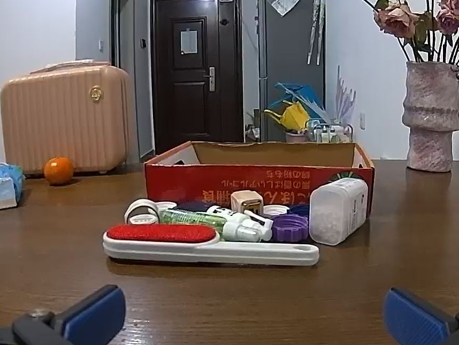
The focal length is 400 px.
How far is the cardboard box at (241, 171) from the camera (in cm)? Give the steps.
Real span ≈ 32.3 cm
Endpoints: (145, 166), (373, 179)
Apparent span = √((373 − 145)² + (179 − 166)²) = 228 px
Distance = focal length × real span / apparent span = 400 × 32.3 / 228 = 56.7 cm
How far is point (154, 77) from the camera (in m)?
4.901
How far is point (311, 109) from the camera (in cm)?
287.2
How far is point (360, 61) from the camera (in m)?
2.156
